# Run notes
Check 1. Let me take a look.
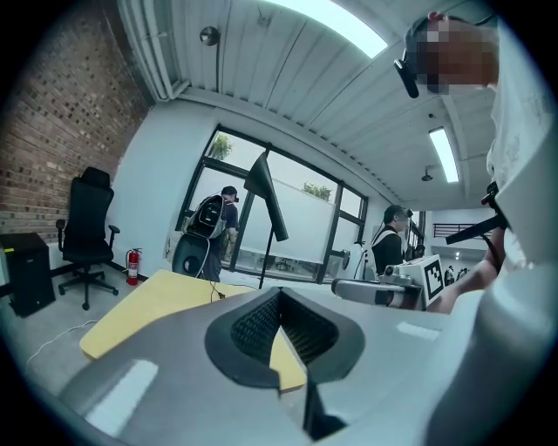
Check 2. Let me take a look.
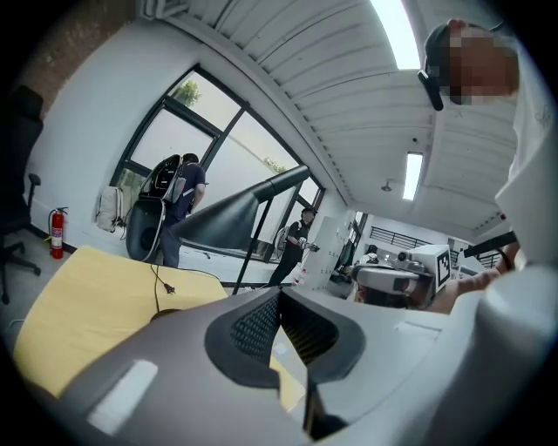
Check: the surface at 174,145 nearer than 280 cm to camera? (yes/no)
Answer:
Yes.
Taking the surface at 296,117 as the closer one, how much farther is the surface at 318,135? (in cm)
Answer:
37 cm.
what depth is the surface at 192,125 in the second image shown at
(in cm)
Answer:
121 cm.
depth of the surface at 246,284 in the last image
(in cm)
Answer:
200 cm.
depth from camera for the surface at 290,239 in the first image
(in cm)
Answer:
226 cm.
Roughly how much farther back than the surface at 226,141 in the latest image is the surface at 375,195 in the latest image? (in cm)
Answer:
135 cm.
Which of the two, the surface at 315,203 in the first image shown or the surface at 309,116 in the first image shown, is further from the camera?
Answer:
The surface at 315,203 in the first image shown.
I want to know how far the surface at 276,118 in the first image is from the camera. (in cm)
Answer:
170 cm.
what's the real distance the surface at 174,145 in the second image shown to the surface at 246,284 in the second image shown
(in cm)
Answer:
218 cm.
